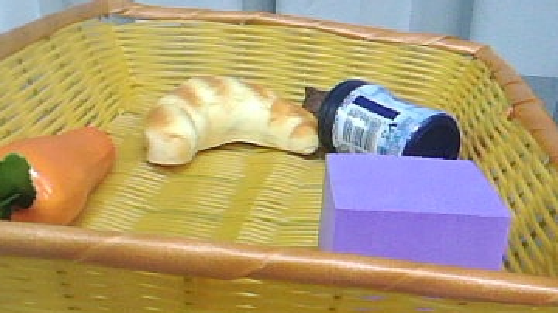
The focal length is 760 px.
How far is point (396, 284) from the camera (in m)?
0.21
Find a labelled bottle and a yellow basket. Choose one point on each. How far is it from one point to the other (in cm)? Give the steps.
Labelled bottle: pixel (361, 120), depth ≈ 42.9 cm
Yellow basket: pixel (189, 276), depth ≈ 21.1 cm
Difference in the image plane ≈ 10.4 cm
Depth difference = 42.9 − 21.1 = 21.8 cm
Total distance = √(difference in the image plane² + depth difference²) = √(10.4² + 21.8²) = 24.2 cm
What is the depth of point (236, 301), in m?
0.22
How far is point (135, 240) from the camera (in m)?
0.21
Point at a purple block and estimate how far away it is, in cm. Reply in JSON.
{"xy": [420, 209], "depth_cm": 26.7}
